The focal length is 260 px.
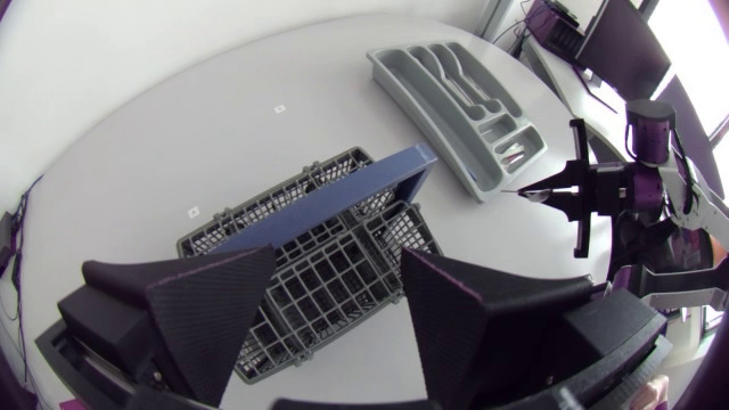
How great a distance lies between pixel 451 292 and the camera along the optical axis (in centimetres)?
5.6

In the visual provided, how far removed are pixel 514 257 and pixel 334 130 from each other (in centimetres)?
38.0

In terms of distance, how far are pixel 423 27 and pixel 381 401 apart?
0.897 m

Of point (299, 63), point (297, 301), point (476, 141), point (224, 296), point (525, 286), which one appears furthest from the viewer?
point (299, 63)

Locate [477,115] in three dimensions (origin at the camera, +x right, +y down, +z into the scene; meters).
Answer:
(0.248, -0.140, 0.462)

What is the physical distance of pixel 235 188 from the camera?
36.1 centimetres

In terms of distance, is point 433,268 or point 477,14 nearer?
point 433,268

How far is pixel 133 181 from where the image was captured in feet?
1.106

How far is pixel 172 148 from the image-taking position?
1.238ft

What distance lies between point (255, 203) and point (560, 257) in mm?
536

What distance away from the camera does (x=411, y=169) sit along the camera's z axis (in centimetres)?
16.0

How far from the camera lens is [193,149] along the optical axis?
382mm

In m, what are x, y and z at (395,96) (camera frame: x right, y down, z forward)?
(0.079, -0.169, 0.463)

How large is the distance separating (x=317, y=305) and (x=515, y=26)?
5.238ft

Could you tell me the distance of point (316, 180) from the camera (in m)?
0.251

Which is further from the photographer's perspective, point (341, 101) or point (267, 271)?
point (341, 101)

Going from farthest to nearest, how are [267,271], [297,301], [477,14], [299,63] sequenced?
[477,14] > [299,63] > [297,301] > [267,271]

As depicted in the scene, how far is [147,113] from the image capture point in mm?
406

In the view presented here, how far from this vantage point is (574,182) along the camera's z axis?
0.693 feet

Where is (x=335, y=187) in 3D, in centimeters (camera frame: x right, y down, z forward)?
(-1.0, 0.1, 14.0)

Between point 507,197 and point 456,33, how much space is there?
0.594 meters

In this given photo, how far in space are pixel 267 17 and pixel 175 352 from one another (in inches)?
27.04

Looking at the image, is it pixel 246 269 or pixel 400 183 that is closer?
pixel 246 269
